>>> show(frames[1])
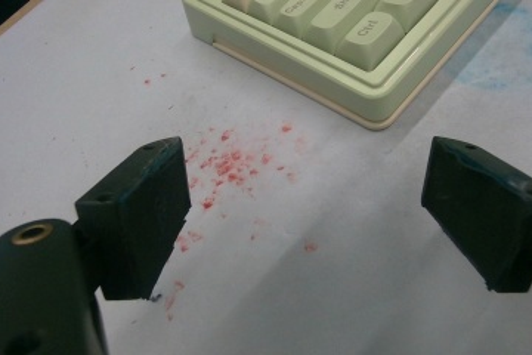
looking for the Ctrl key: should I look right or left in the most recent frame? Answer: right
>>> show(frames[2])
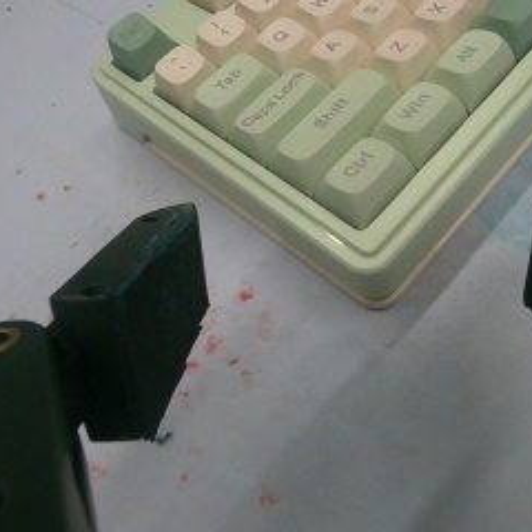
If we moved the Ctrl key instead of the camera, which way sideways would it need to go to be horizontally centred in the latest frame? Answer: left
